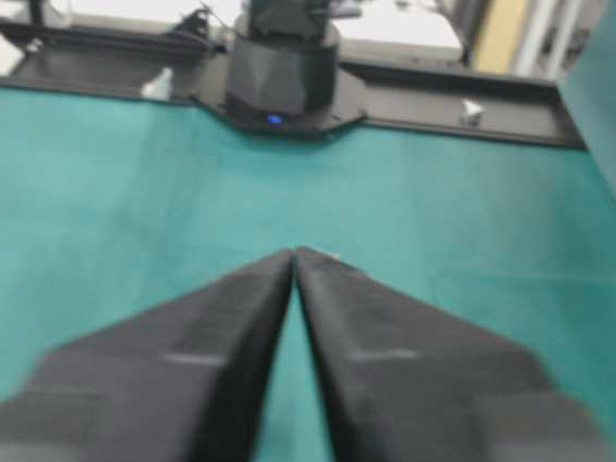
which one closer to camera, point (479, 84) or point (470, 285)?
Point (470, 285) is nearer.
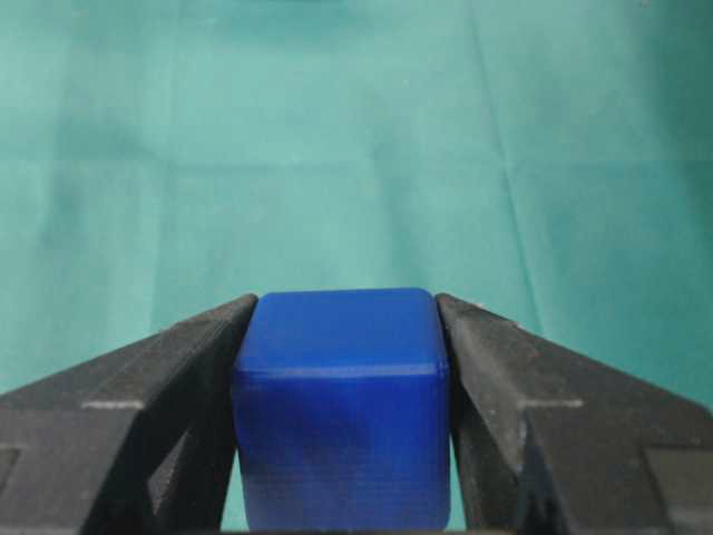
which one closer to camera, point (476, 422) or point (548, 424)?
Point (548, 424) is nearer.
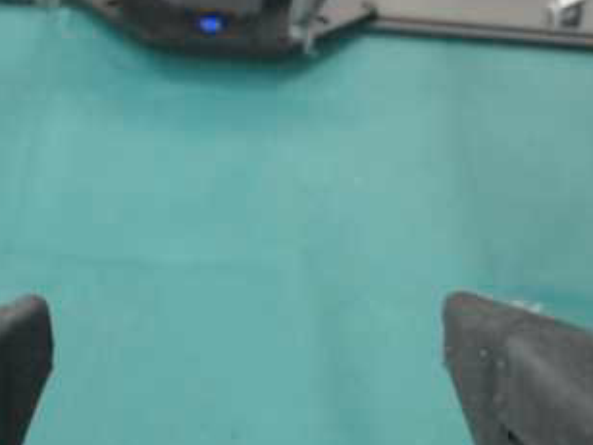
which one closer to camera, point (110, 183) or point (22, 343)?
Point (22, 343) is nearer.
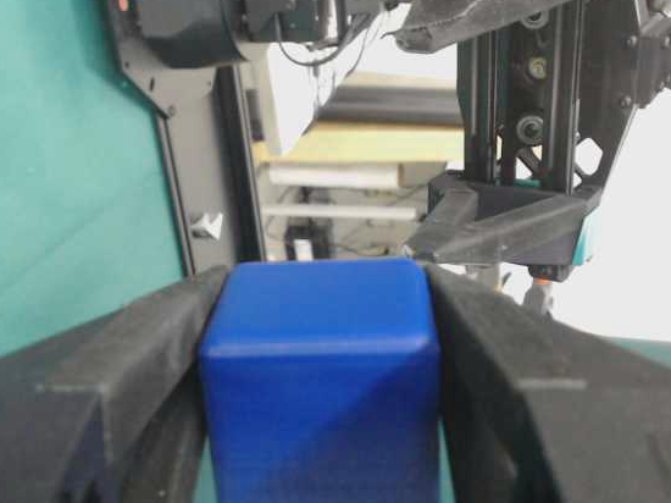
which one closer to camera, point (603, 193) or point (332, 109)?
Point (603, 193) is nearer.
